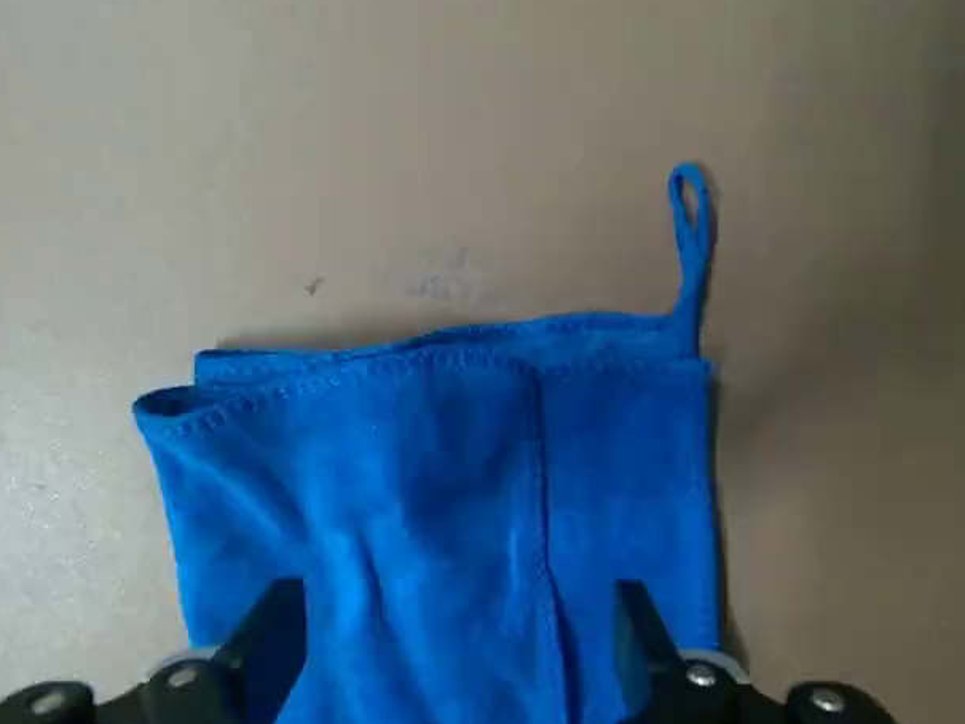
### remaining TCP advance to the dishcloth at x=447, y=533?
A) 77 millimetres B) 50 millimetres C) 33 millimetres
C)

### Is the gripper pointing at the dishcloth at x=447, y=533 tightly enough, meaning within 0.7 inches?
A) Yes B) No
A)

